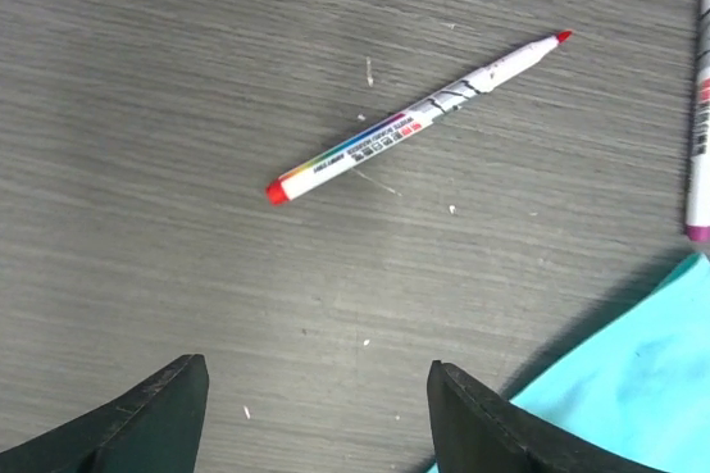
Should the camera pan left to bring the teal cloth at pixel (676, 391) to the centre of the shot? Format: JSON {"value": "no"}
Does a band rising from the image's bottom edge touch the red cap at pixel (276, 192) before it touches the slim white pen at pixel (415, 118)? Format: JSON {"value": "yes"}
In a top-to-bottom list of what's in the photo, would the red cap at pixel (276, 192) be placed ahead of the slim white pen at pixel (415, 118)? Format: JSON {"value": "no"}
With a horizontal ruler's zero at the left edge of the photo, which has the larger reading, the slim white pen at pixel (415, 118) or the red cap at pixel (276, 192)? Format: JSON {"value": "the slim white pen"}
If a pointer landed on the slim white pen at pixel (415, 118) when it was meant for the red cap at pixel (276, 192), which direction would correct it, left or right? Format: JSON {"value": "left"}
